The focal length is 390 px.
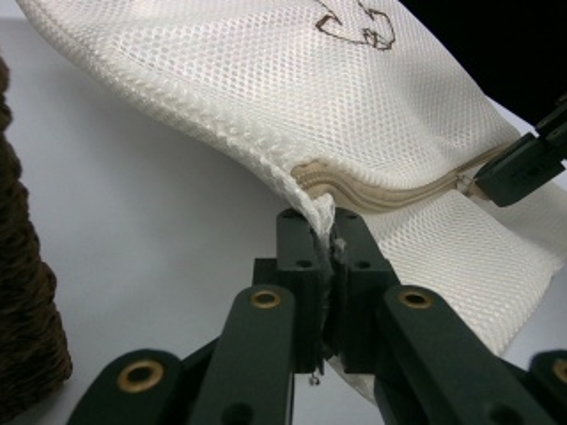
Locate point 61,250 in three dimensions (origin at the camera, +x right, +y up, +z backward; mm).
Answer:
(-89, -15, -154)

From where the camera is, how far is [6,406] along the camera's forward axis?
103 mm

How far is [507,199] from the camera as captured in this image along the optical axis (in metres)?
0.22

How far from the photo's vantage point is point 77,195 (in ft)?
0.57

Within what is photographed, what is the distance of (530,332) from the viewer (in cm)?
21.4

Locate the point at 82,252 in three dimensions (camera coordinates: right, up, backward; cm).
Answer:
(-8.2, -1.6, -15.7)

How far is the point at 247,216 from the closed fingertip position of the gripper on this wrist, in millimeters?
91

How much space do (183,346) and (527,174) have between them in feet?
0.65

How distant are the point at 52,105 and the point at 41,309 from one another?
162 mm

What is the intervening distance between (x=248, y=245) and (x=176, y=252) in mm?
35

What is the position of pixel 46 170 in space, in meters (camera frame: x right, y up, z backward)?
(-0.110, 0.019, -0.178)

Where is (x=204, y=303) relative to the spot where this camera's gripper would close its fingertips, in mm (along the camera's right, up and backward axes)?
(-43, -30, -46)

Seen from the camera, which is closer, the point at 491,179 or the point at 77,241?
the point at 77,241

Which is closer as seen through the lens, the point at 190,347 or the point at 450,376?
the point at 450,376

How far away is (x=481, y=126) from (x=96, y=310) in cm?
23.3

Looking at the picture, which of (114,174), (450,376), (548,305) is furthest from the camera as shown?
(548,305)

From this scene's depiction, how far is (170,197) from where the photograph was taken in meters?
0.19

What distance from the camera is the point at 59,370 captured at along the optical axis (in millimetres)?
109

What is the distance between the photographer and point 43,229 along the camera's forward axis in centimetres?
15.8

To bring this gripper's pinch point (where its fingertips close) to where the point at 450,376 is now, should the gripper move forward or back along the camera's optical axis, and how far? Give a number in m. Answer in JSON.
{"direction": "back", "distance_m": 0.062}

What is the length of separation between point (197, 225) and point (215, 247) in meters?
0.01

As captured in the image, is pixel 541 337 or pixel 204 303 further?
pixel 541 337

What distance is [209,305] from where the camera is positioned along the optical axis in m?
0.16

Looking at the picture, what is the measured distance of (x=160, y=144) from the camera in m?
0.21

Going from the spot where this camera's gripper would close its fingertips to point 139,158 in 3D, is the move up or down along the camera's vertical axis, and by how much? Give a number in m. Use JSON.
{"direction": "up", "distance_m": 0.036}

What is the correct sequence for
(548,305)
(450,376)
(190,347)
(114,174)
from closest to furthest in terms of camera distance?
1. (450,376)
2. (190,347)
3. (114,174)
4. (548,305)

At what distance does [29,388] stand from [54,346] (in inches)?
0.66
